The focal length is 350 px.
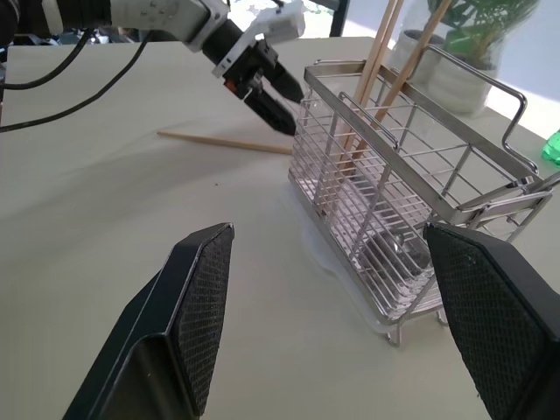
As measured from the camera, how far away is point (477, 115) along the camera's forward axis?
0.630m

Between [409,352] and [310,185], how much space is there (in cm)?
19.2

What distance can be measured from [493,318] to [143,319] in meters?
0.066

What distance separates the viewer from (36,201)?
34.2cm

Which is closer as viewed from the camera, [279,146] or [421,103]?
[421,103]

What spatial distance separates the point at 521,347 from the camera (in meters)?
0.060

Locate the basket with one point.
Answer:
(394,220)

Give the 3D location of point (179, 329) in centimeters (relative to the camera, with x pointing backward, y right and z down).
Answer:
(-6.0, -1.7, 2.1)

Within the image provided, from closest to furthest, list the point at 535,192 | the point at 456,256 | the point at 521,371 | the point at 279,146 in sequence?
the point at 521,371 < the point at 456,256 < the point at 535,192 < the point at 279,146

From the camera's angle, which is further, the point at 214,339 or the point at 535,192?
the point at 535,192

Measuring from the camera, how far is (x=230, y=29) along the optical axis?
0.370 meters

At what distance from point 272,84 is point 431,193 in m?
0.279

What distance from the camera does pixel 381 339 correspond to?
0.279 meters

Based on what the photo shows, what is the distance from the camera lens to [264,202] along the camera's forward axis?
38.3 cm

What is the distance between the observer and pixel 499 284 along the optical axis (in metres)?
0.066

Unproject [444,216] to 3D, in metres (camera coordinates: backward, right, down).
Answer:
(-0.190, 0.093, 0.004)

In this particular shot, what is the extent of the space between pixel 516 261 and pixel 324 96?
24.4 cm

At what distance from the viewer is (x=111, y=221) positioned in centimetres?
33.5
